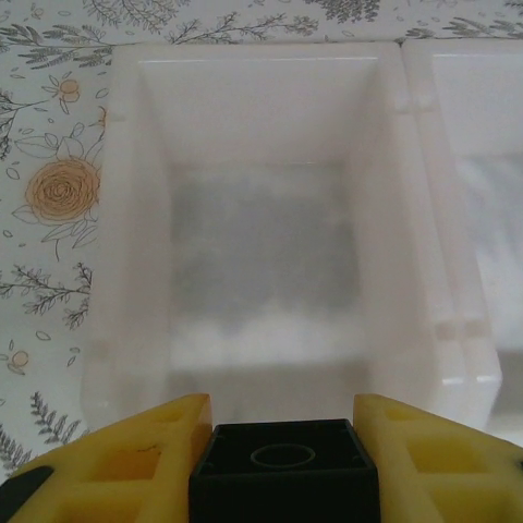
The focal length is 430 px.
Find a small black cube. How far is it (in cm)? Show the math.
Pixel: (290, 471)
Edge pixels: (193, 471), (376, 471)
Size in pixels = 376 - 193 = 183 px
Real size ≈ 3.0 cm
Depth = focal length · real size / size in pixels = 430 · 3.0 / 183 = 7.0 cm
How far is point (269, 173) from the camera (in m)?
0.242
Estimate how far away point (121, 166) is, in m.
0.154
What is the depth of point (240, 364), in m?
0.207
